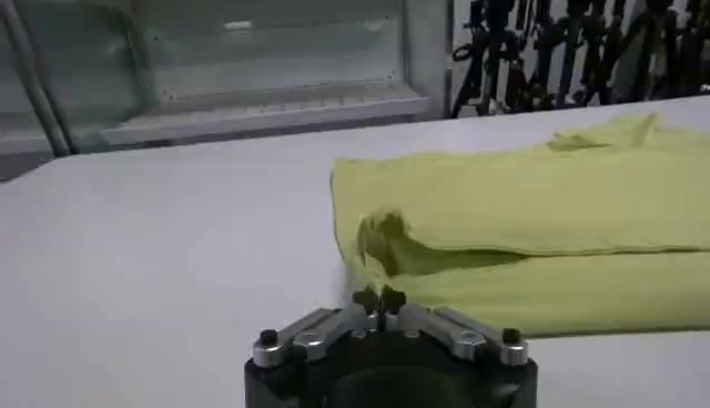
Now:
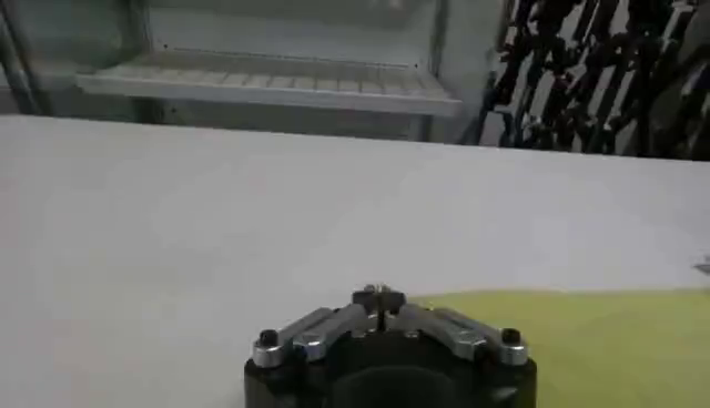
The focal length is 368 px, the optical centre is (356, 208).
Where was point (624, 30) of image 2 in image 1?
[565, 14]
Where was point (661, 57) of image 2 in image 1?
[608, 31]
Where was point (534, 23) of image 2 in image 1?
[484, 23]
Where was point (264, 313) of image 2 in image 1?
[270, 228]
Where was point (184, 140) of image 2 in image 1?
[200, 152]
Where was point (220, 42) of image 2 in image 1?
[215, 86]
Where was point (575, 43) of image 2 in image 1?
[521, 32]
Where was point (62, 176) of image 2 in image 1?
[119, 184]
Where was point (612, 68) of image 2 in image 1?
[562, 47]
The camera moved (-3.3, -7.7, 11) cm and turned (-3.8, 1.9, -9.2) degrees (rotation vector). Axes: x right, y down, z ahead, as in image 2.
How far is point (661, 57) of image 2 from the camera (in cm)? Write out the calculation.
Same point in image 1: (608, 31)
Lens distortion: small
Without the rotation = (608, 31) rotated by (3.8, -1.9, 9.2) degrees = (625, 47)
Disparity in x = 625 - 661 = -36 px
Pixels from centre = 625 - 356 = 269 px
Depth = (focal length × move right - pixels from centre × move ahead) / disparity = (368 × (-3.3) - 269 × 11) / (-36) = (-1214.4 - 2959) / (-36) = -4173.4 / (-36) = 115.9 cm
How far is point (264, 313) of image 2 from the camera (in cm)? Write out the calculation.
Same point in image 1: (270, 228)
Lens distortion: small
Without the rotation = (270, 228) rotated by (3.8, -1.9, 9.2) degrees = (257, 189)
Disparity in y = 189 - 313 = -124 px
Pixels from centre = 189 - 208 = -19 px
Depth = (focal length × move down - pixels from centre × move ahead) / disparity = (368 × (-7.7) - (-19) × 11) / (-124) = (-2833.6 - (-209)) / (-124) = -2624.6 / (-124) = 21.2 cm
